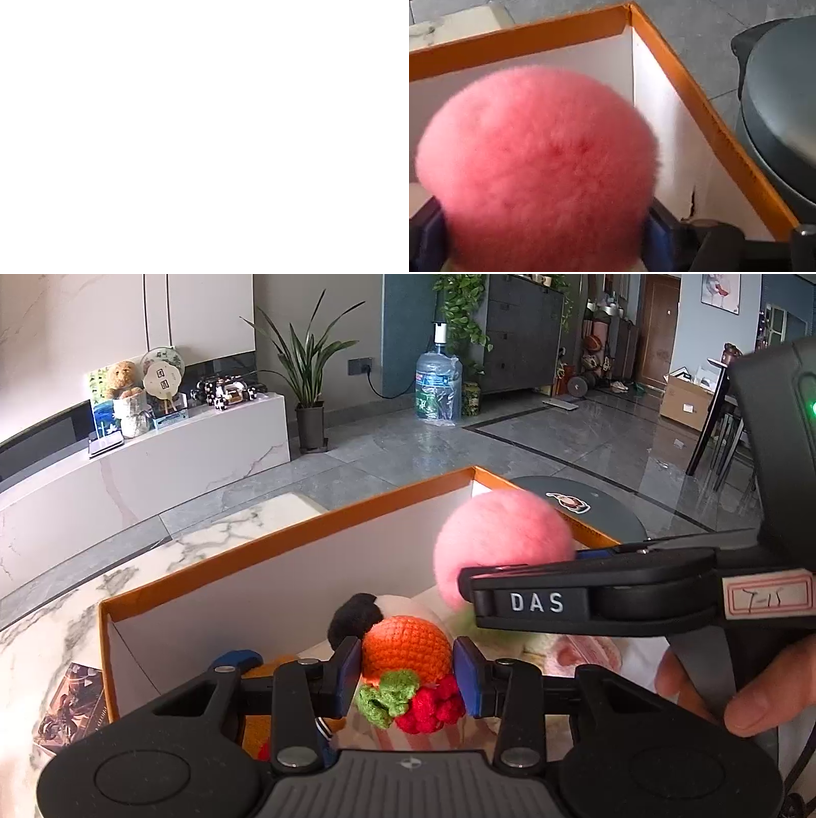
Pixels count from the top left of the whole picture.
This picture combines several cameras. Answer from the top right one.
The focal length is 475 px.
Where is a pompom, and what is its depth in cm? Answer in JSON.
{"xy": [536, 174], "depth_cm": 10.2}
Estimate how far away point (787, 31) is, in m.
0.40
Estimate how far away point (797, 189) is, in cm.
31.1
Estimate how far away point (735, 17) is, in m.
1.18
